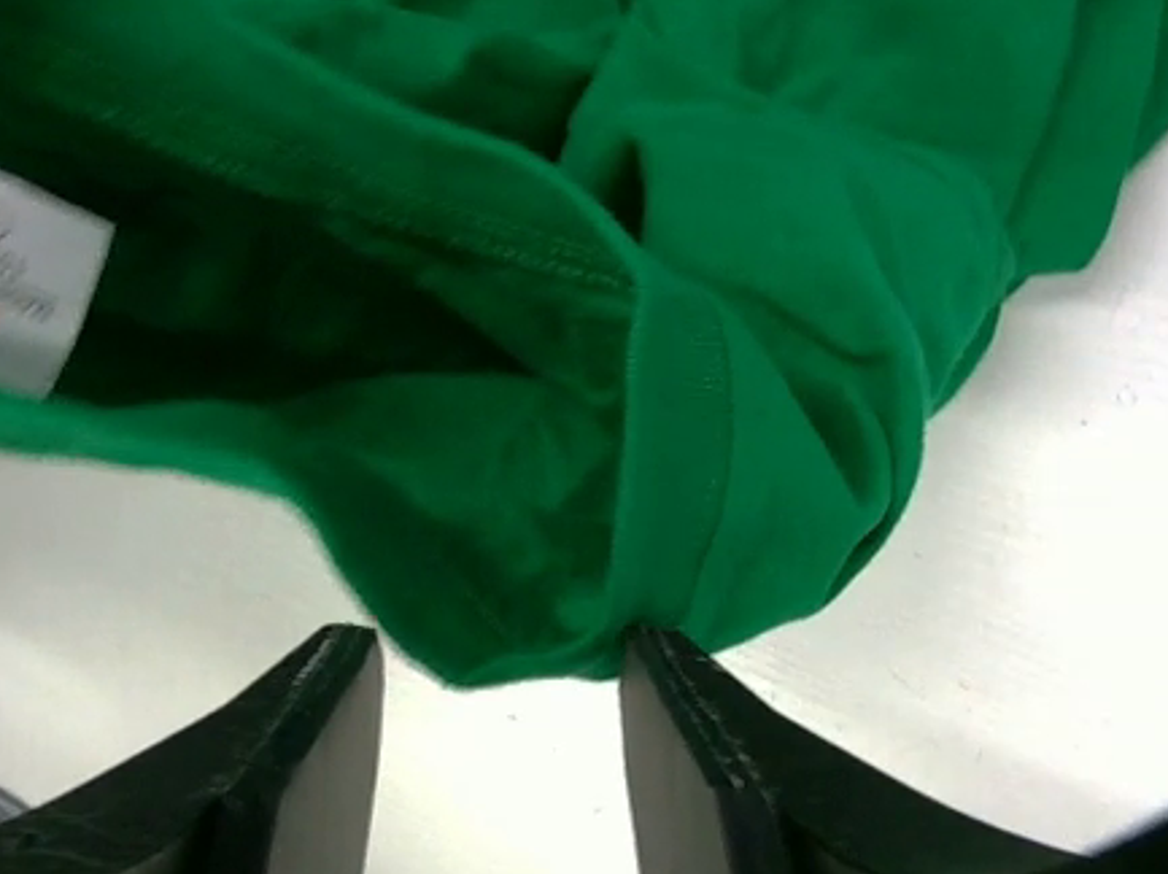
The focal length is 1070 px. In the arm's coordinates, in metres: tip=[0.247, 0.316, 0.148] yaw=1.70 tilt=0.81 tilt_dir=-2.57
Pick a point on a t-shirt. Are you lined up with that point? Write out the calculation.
T-shirt: at (778, 157)
Where the gripper would land if lowered straight down: (730, 511)
Error right in the picture: about 0.025 m
Error up in the picture: about 0.075 m
Picture right, in the arm's axes = (cos(yaw), sin(yaw)) = (cos(1.70), sin(1.70)) = (-0.129, 0.992)
Picture up, in the arm's axes = (-sin(yaw), cos(yaw)) = (-0.992, -0.129)
Move = error right * picture right + error up * picture up = 0.025 * (-0.129, 0.992) + 0.075 * (-0.992, -0.129) = (-0.078, 0.015) m
Goal = tip + move = (0.247, 0.316) + (-0.078, 0.015) = (0.169, 0.331) m
Distance to move = sqrt((-0.078)^2 + 0.015^2) = 0.079 m
Lined up (within 0.02 m)? 0.079 >= 0.02, so no
